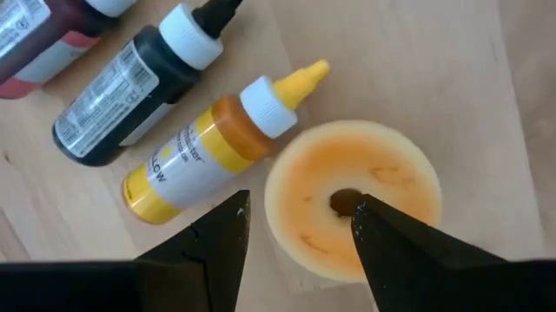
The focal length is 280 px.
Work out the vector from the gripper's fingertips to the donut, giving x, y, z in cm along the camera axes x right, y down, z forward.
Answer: (2.2, -1.6, 1.4)
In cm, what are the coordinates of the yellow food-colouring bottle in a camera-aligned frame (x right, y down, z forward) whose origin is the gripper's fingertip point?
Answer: (-4.0, -2.0, 2.1)
